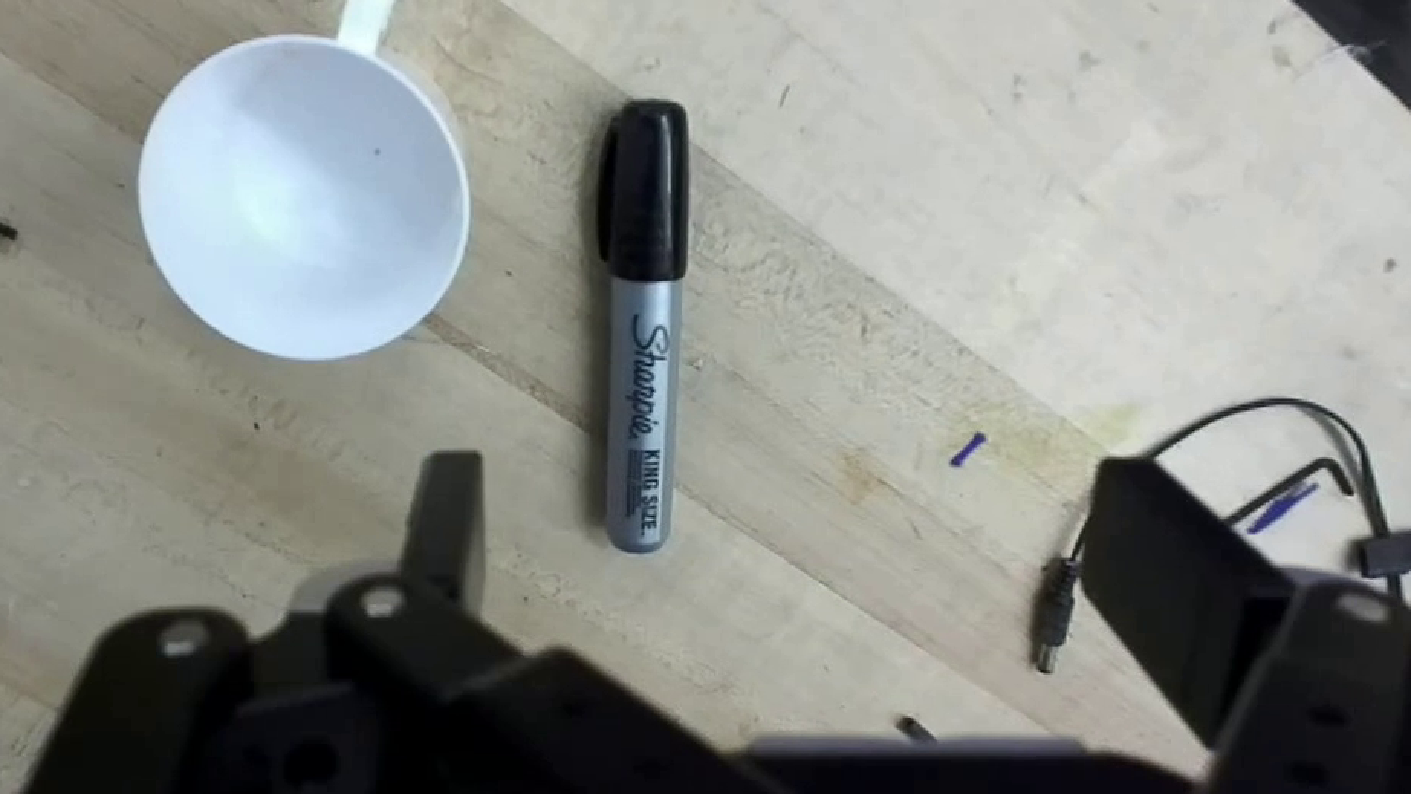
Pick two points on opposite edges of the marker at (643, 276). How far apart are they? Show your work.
Physical span ≈ 13.8 cm
Opposite edges: (643, 101), (643, 551)
Apparent span = 551 − 101 = 450 px
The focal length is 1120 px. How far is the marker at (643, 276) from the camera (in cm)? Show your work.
Depth = focal length × physical span / apparent span = 1120 × 13.8 / 450 = 34.3 cm
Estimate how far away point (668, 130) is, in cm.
31.5
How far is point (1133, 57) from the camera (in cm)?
33.6
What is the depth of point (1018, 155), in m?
0.343
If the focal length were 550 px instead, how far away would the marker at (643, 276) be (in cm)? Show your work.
Depth = focal length × physical span / apparent span = 550 × 13.8 / 450 = 16.9 cm
